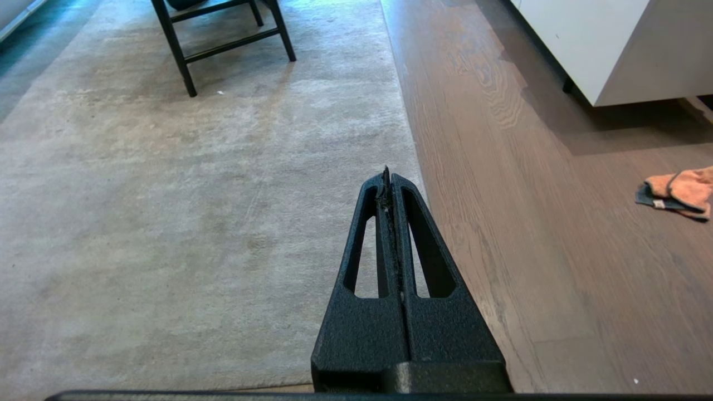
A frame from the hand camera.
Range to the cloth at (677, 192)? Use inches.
It's about 33.6 inches away.
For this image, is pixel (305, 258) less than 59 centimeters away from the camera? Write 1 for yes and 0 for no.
0
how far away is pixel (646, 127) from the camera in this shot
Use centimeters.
Looks like 105.2 centimeters.
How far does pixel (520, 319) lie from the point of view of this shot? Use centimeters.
I'd estimate 74.0 centimeters.
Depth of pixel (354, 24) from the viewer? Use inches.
Approximately 61.1 inches.
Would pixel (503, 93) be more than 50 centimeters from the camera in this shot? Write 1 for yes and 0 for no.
1
